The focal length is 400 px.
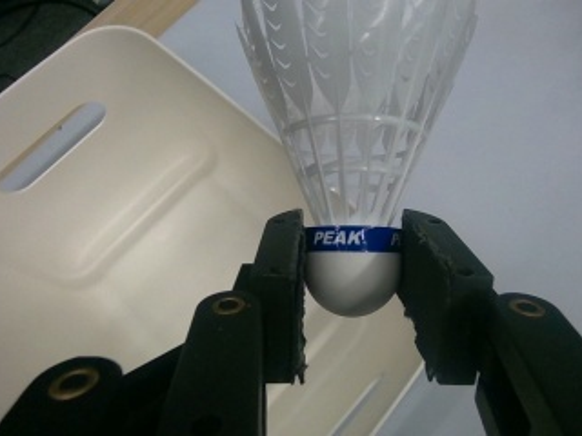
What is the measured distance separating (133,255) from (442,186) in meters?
0.276

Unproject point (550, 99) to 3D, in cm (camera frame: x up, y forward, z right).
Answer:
(11.1, 35.0, 24.2)

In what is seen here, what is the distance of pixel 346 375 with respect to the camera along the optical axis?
309mm

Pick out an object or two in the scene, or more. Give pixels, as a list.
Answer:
- white shuttlecock (351, 137)

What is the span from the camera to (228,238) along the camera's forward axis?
343 mm

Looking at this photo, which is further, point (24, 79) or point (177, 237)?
point (177, 237)

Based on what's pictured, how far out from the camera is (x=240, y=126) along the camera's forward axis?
23.3 cm

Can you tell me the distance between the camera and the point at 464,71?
0.368 metres

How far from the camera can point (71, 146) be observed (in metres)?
0.286

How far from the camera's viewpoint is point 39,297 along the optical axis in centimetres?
31.8

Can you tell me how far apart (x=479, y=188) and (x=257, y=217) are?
196 mm

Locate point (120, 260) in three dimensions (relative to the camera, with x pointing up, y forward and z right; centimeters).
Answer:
(-3.7, 34.8, -14.5)

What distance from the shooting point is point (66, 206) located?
1.032ft

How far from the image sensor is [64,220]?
1.056 feet

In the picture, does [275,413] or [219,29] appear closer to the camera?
[275,413]

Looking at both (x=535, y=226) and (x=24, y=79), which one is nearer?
(x=24, y=79)

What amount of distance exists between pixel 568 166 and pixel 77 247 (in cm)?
43.1

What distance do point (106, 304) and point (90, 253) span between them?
0.047 meters
